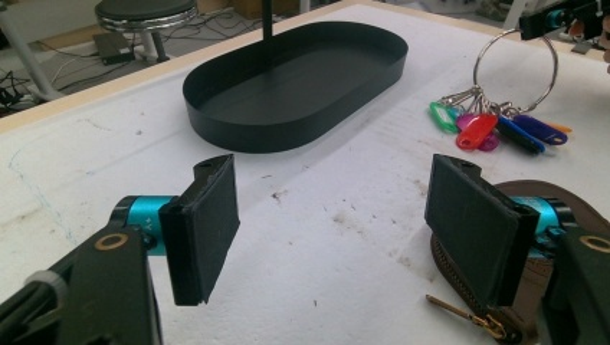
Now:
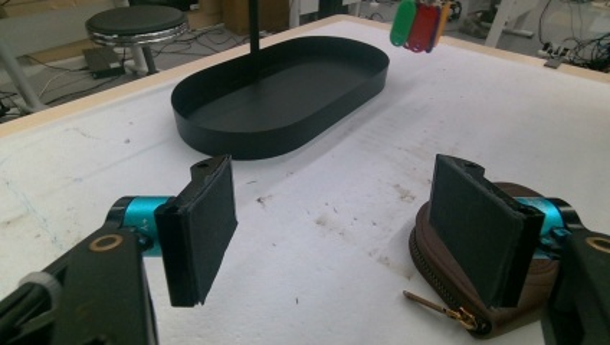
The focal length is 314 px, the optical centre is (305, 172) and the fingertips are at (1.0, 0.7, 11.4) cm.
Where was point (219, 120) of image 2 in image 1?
[231, 111]
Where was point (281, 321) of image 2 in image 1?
[299, 324]
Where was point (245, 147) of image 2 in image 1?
[258, 140]
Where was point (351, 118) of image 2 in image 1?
[369, 108]
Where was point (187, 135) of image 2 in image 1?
[199, 127]
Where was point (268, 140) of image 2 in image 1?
[282, 132]
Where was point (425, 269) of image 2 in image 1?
[449, 272]
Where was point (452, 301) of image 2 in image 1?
[478, 307]
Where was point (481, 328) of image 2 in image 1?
[510, 338]
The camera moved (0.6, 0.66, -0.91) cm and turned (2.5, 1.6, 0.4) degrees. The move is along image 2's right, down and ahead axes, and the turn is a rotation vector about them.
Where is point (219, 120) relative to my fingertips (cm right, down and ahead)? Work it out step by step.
Match in image 1: (231, 111)
Lens distortion: small
Corrected for the turn = (231, 111) rotated by (-2.5, -1.6, -0.4) degrees = (222, 125)
Shift in y = 125 − 120 = 5 px, too small to triangulate
Depth ≈ 33.3 cm
Right of the camera = (x − centre x) × depth / focal length = (219 − 305) × 33.3 / 314 = -9.1 cm
Down from the camera = (y − centre y) × depth / focal length = (120 − 172) × 33.3 / 314 = -5.5 cm
Offset = (right, down, depth) − fingertips = (-9.1, -5.5, 33.3) − (1.0, 0.7, 11.4) = (-10.1, -6.2, 21.9) cm
Would the fingertips close on that exact spot? no
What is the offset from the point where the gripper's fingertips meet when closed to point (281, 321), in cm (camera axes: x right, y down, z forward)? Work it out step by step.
Match in image 1: (299, 324)
Lens distortion: small
Corrected for the turn = (299, 324) rotated by (-2.5, -1.6, -0.4) degrees = (291, 342)
Shift in y = 342 − 321 = 21 px
Pixels from centre = 342 − 172 = 170 px
Depth = (focal length × move down − pixels from centre × move ahead) / shift = (314 × 0.66 − 170 × (-0.91)) / 21 = (207.24 − (-154.7)) / 21 = 361.94 / 21 = 17.2 cm
Right of the camera = (x − centre x) × depth / focal length = (281 − 305) × 17.2 / 314 = -1.3 cm
Down from the camera = (y − centre y) × depth / focal length = (321 − 172) × 17.2 / 314 = 8.2 cm
Offset = (right, down, depth) − fingertips = (-1.3, 8.2, 17.2) − (1.0, 0.7, 11.4) = (-2.3, 7.5, 5.8) cm
Would the fingertips close on that exact spot? no
